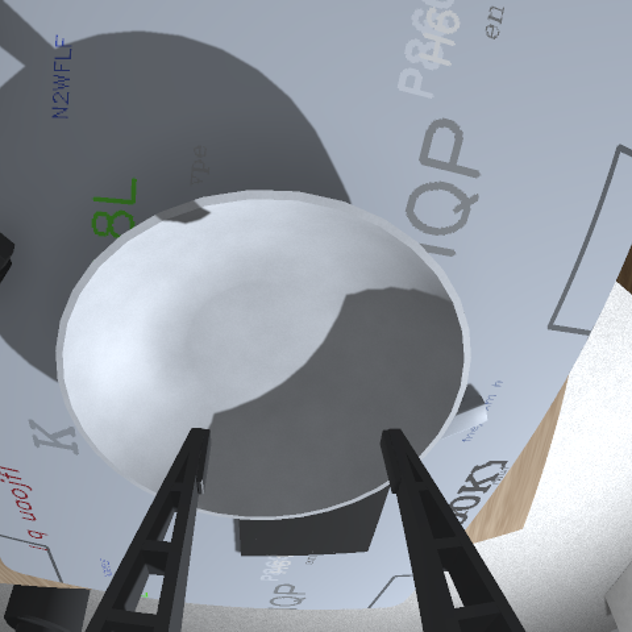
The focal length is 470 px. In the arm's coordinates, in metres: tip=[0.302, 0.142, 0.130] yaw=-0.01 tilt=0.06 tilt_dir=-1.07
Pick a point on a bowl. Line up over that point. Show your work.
Bowl: at (263, 350)
Where the gripper would land: (286, 327)
Gap right in the image ≈ -0.010 m
Gap up in the image ≈ -0.013 m
Image right, in the arm's axes = (cos(yaw), sin(yaw)) = (cos(-0.01), sin(-0.01)) = (1.000, -0.010)
Image up, in the arm's axes = (-sin(yaw), cos(yaw)) = (0.010, 1.000)
Move = gap right × image right + gap up × image up = -0.010 × (1.000, -0.010) + (-0.013) × (0.010, 1.000) = (-0.010, -0.013) m
New position = tip + move = (0.302, 0.142) + (-0.010, -0.013) = (0.292, 0.129) m
Distance to move = √((-0.010)² + (-0.013)²) = 0.016 m
Lined up to begin with (within 0.02 m)? 0.016 < 0.02, so yes
